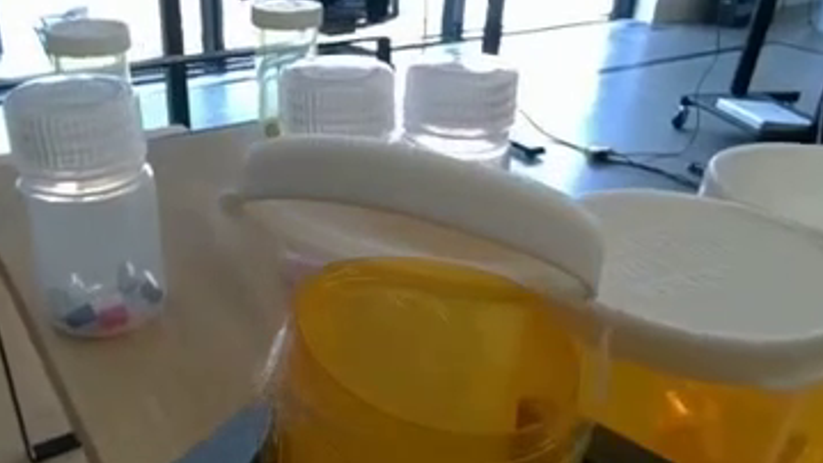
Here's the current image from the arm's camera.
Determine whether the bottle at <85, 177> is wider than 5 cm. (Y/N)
N

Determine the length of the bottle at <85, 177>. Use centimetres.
6.7

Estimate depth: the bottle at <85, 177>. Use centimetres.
17.7

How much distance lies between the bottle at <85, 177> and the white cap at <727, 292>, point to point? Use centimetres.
14.0

